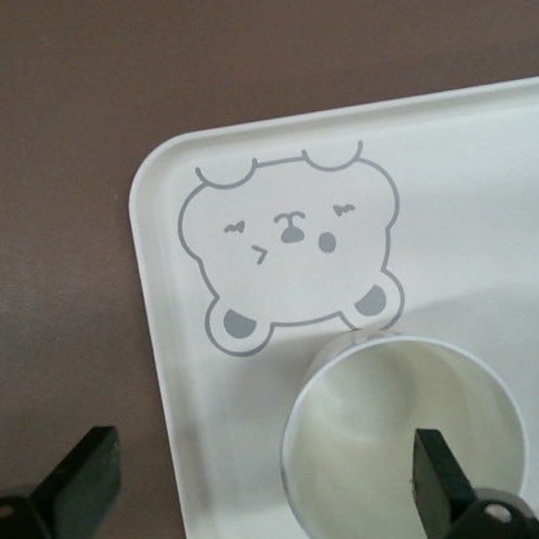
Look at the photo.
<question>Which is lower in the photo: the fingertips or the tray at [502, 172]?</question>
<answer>In the photo, the fingertips appear lower than the tray at [502, 172].</answer>
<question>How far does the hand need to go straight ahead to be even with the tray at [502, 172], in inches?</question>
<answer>Something like 3.2 inches.</answer>
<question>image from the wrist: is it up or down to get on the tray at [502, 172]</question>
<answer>The answer is up.</answer>
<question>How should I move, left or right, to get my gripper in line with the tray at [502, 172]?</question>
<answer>Right!</answer>
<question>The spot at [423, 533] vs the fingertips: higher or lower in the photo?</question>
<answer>In the photo, the spot at [423, 533] appears lower than the fingertips.</answer>
